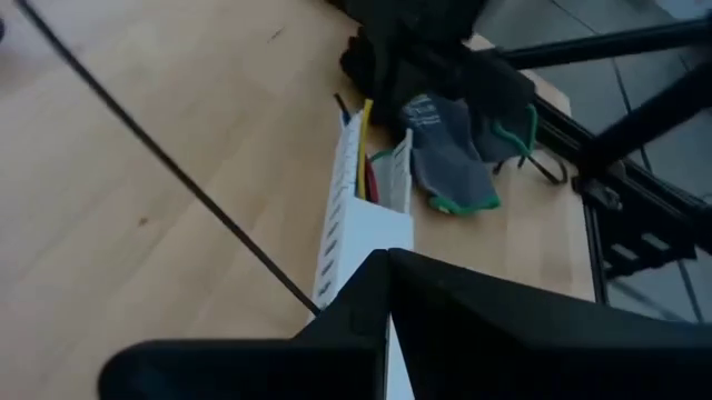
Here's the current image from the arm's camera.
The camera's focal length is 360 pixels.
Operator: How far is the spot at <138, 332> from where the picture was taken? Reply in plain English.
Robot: Judging by eye, the spot at <138, 332> is 0.186m from the camera.
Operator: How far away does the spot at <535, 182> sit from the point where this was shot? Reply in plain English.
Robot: In camera coordinates, the spot at <535, 182> has a depth of 0.412m.
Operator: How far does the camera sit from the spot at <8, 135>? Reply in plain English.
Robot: Seen from the camera, the spot at <8, 135> lies at a depth of 0.208m.
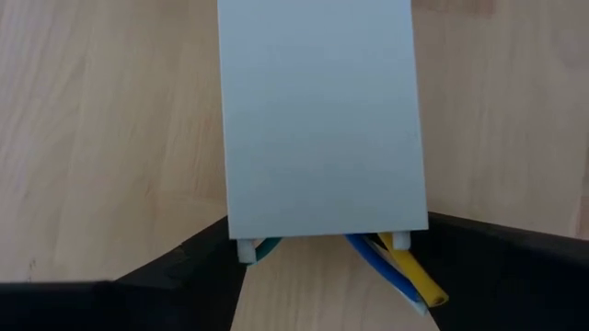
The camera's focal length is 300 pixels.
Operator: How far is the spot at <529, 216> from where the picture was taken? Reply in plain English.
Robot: Judging by eye, the spot at <529, 216> is 0.121m from the camera.
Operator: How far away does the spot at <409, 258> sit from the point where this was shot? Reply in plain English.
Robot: In camera coordinates, the spot at <409, 258> has a depth of 0.080m.
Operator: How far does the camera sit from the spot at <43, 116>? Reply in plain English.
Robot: Seen from the camera, the spot at <43, 116> lies at a depth of 0.132m.
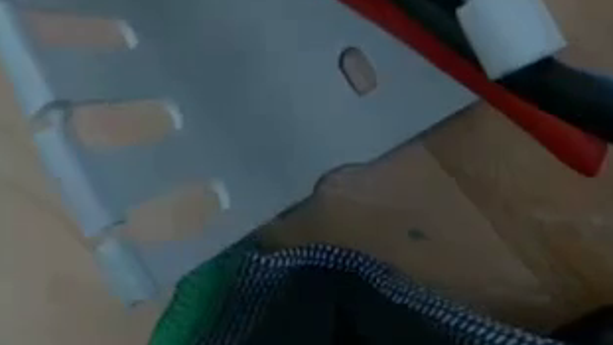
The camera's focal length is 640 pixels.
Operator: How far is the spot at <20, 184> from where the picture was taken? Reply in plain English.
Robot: Judging by eye, the spot at <20, 184> is 0.111m from the camera.
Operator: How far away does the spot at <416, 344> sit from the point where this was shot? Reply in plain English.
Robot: In camera coordinates, the spot at <416, 344> has a depth of 0.076m.
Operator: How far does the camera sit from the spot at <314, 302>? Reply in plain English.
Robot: Seen from the camera, the spot at <314, 302> lies at a depth of 0.089m.
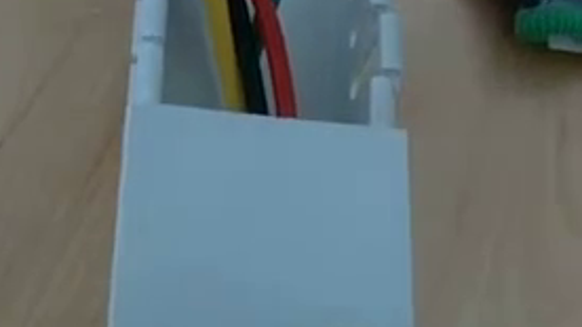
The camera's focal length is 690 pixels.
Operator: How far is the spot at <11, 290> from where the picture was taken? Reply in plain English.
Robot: Judging by eye, the spot at <11, 290> is 0.127m from the camera.
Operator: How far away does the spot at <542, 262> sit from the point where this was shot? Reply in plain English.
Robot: In camera coordinates, the spot at <542, 262> has a depth of 0.154m.
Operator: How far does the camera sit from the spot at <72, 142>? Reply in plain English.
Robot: Seen from the camera, the spot at <72, 142> lies at a depth of 0.139m.
